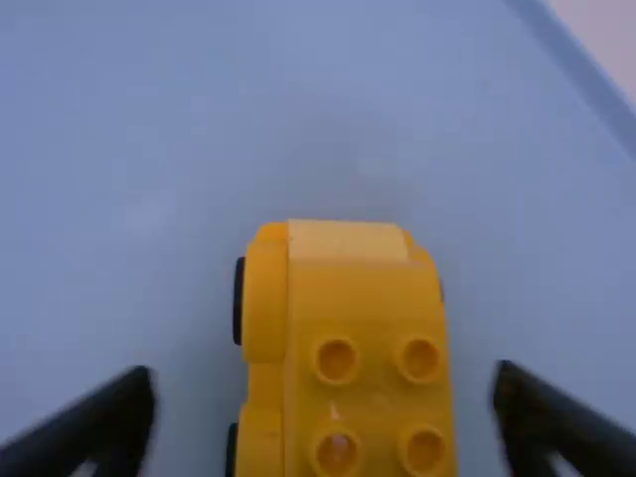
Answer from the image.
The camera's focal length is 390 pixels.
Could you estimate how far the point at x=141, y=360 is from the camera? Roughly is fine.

5 inches

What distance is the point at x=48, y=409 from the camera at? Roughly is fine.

4 inches

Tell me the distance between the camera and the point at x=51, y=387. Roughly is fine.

5 inches

